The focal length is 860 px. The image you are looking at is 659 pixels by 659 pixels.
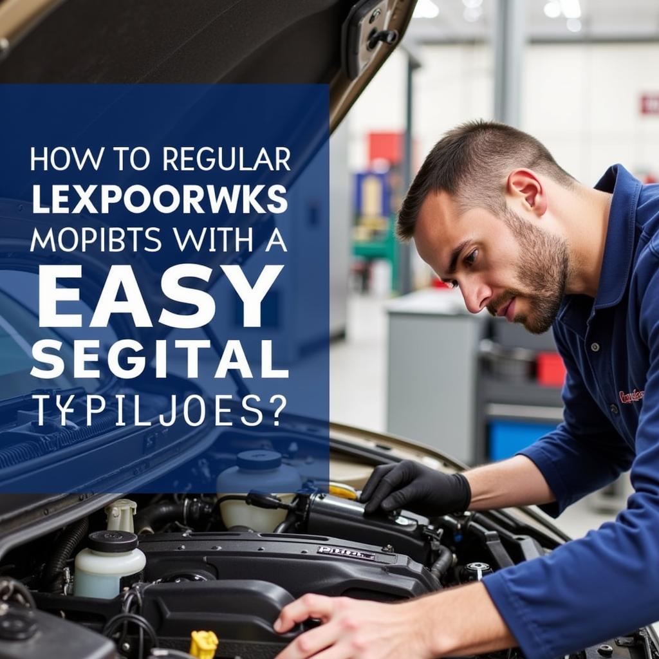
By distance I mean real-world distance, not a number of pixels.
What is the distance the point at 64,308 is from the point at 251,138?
19.6 inches

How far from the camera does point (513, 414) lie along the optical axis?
3.98 m

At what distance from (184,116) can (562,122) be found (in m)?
13.0

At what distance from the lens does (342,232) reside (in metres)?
8.36

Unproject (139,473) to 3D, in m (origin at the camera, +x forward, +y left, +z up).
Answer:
(1.30, 0.29, -0.22)

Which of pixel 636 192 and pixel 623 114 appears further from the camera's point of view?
pixel 623 114

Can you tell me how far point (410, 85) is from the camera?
4973 mm

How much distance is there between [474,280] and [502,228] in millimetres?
89

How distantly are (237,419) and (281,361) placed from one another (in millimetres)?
5192

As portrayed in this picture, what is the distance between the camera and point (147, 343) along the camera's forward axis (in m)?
1.67

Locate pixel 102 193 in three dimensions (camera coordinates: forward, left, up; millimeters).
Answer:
(1531, 404, 242)

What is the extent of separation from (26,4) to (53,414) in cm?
70

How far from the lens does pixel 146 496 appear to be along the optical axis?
1.49 m

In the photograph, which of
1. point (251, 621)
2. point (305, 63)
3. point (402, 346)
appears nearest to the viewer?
point (251, 621)

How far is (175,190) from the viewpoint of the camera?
5.52 feet

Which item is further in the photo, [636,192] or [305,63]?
[305,63]

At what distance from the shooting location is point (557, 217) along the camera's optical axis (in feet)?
4.40

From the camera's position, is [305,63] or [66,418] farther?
[305,63]

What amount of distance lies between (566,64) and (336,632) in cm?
1381

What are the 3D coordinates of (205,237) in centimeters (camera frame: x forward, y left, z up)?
(171, 25, 18)

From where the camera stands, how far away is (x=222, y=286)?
6230 mm

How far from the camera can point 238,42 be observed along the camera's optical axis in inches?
55.0

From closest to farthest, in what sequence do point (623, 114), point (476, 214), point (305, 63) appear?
point (476, 214)
point (305, 63)
point (623, 114)
